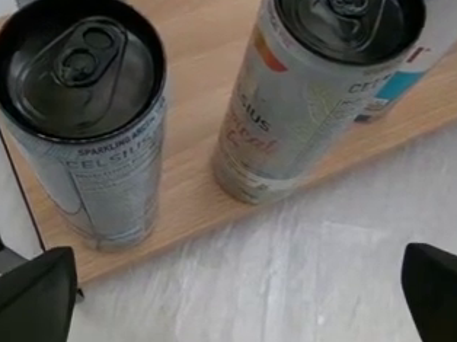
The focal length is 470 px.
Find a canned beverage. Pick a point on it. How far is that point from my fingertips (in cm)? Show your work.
Where the fingertips would meet: at (241, 278), depth ≈ 10.9 cm
Canned beverage: at (344, 9), depth ≈ 16.7 cm
Forward = object depth − fingertip depth = 16.7 − 10.9 = 5.8 cm
Right of the fingertips ≈ 4.2 cm
Down from the fingertips ≈ -8.5 cm
Total distance = √(forward² + right² + down²) = √(5.8² + 4.2² + (-8.5)²) = 11.1 cm
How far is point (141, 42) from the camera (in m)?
0.153
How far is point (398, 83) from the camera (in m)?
0.273
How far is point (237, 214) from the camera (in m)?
0.298
